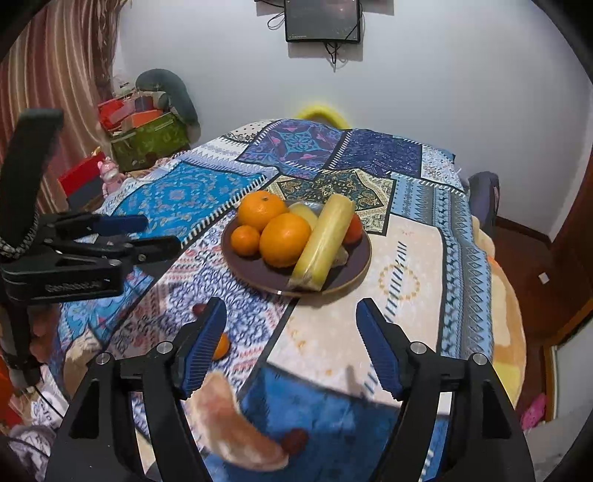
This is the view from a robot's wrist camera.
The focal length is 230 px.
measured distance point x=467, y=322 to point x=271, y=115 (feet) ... 4.7
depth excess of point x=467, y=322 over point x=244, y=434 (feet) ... 0.2
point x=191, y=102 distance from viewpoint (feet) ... 4.1
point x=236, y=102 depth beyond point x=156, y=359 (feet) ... 3.9
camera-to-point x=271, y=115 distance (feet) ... 4.1
